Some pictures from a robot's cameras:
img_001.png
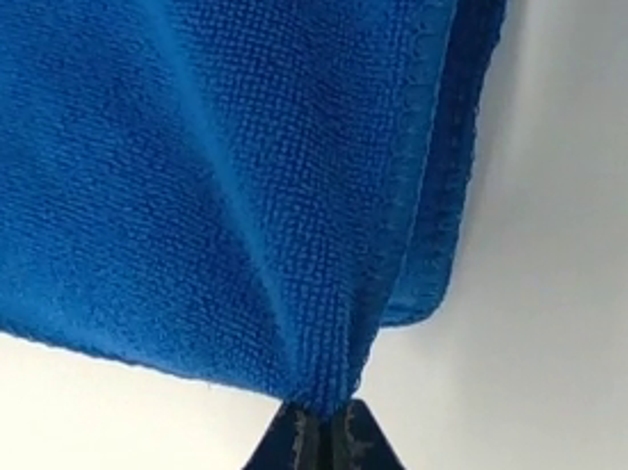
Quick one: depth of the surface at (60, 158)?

It's 191 millimetres away.

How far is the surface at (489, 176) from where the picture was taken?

190 millimetres or so.

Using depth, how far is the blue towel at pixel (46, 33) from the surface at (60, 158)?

It comes to 27 millimetres.

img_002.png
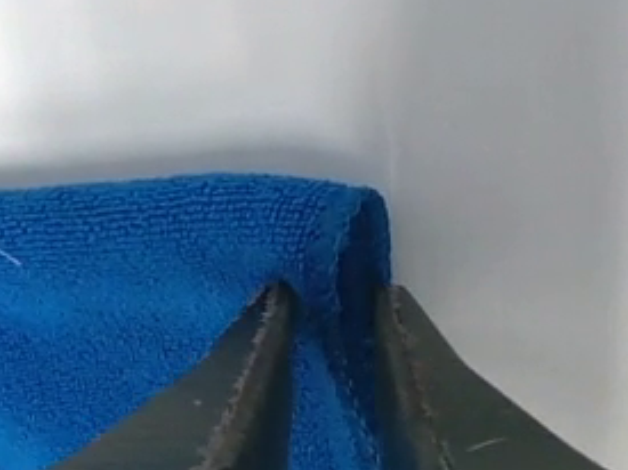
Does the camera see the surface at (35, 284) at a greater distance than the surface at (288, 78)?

Yes

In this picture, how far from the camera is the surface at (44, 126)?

188 millimetres, roughly.

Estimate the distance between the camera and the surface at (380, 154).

Close to 164 millimetres.

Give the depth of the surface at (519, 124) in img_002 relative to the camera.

Looks like 155 millimetres.

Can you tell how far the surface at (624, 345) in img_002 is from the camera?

Close to 154 millimetres.

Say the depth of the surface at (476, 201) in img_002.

159 millimetres from the camera.

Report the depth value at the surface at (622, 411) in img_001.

Looks like 192 millimetres.

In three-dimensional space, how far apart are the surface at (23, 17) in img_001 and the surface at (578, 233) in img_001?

Around 128 millimetres, point to point.

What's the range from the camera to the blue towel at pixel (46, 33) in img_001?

Its depth is about 195 millimetres.

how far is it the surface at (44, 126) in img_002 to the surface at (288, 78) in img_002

Straight line: 56 millimetres.

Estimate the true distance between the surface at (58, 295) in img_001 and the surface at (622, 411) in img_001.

Close to 126 millimetres.

